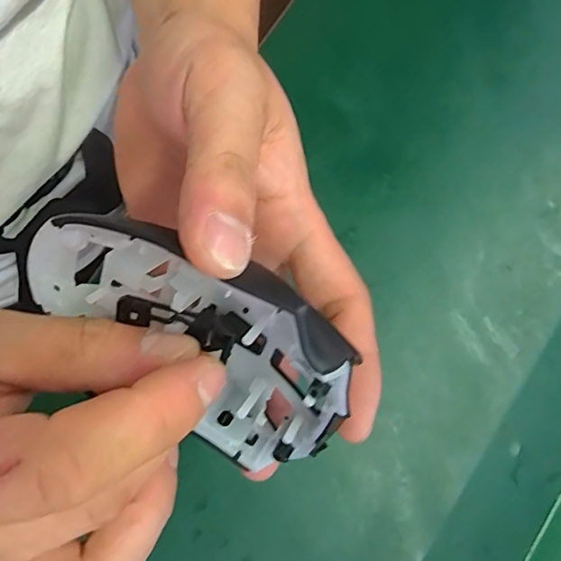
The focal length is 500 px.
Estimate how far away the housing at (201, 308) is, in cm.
17.3
